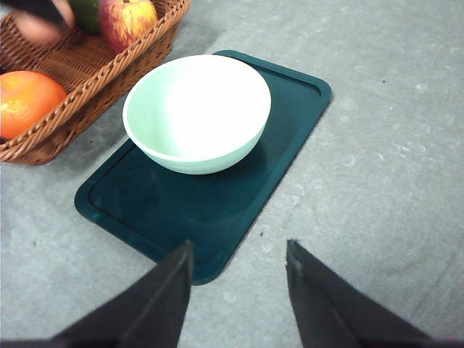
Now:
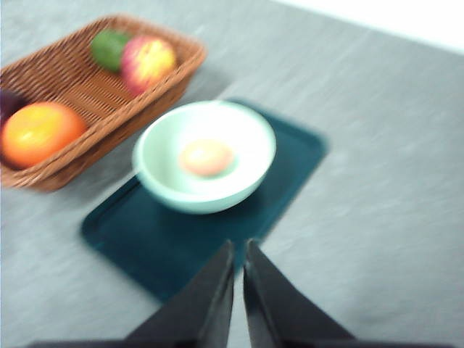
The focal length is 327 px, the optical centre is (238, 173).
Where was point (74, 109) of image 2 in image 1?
[56, 75]
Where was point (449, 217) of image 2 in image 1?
out of view
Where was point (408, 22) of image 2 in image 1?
out of view
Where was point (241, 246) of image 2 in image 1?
[245, 206]
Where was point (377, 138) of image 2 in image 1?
[386, 79]
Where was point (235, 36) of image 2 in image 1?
out of view
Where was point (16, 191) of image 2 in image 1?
[4, 166]
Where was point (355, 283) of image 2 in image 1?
[369, 235]
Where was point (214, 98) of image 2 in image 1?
[204, 51]
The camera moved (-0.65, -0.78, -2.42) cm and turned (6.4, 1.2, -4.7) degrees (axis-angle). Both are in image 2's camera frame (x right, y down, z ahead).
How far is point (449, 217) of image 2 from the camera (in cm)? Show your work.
Match in image 1: out of view, so can't triangulate
Estimated depth ≈ 34.3 cm
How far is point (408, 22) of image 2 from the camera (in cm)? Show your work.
Match in image 1: out of view, so can't triangulate
Estimated depth ≈ 57.4 cm
